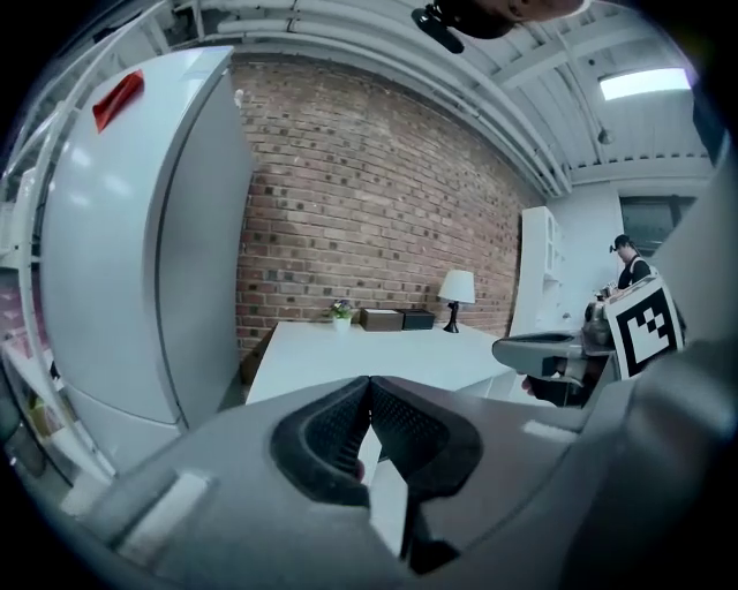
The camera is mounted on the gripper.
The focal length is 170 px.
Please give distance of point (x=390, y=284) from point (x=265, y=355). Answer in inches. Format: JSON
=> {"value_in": 28.4}
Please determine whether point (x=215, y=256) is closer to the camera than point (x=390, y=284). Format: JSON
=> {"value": true}
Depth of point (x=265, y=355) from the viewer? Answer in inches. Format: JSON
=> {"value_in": 18.7}
